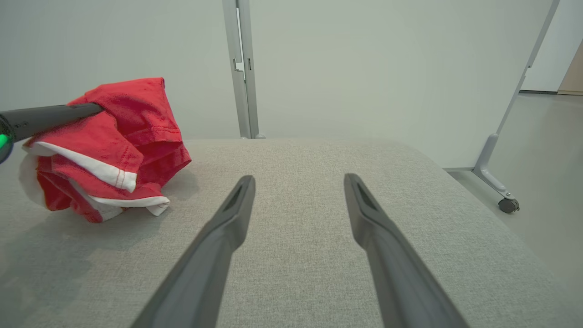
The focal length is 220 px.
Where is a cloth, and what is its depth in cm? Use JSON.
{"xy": [106, 160], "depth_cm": 20.6}
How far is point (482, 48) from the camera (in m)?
0.678
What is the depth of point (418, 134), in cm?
82.2
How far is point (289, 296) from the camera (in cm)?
19.9
